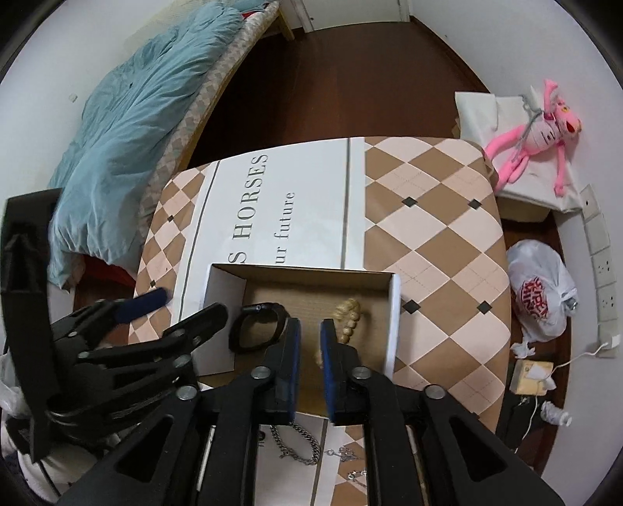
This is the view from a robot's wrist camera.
1. Is the spot at pixel column 366, row 227 out past 10 cm from the camera?
Yes
2. What distance separates the spot at pixel column 132, row 196 from the spot at pixel column 310, row 175?
Around 37.6 cm
3. How far away does the spot at pixel column 255, row 403 sit from the point where this was shot?
Around 6.4 cm
4. How much distance separates the camera from the spot at pixel column 179, row 302?
Around 31.6 cm
